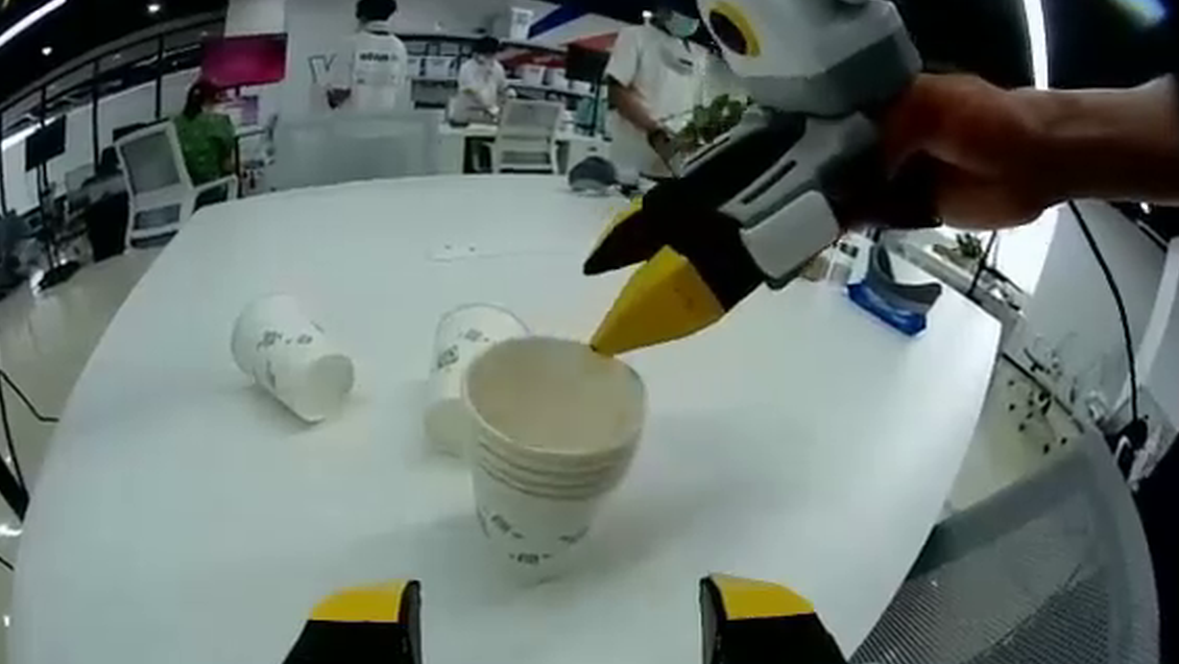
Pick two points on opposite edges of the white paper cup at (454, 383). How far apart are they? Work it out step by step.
True span ≈ 9.5 cm
Opposite edges: (427, 437), (493, 308)
Span in the image = √((493 − 427)² + (437 − 308)²) = 145 px
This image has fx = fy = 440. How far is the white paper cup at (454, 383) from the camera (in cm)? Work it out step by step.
Distance from the camera = focal length × true span ÷ span in the image = 440 × 9.5 ÷ 145 = 28.8 cm
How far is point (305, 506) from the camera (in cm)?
22.2
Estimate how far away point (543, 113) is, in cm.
264.4
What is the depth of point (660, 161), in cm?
144.2
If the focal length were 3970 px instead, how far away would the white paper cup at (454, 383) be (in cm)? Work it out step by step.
Distance from the camera = focal length × true span ÷ span in the image = 3970 × 9.5 ÷ 145 = 260.1 cm
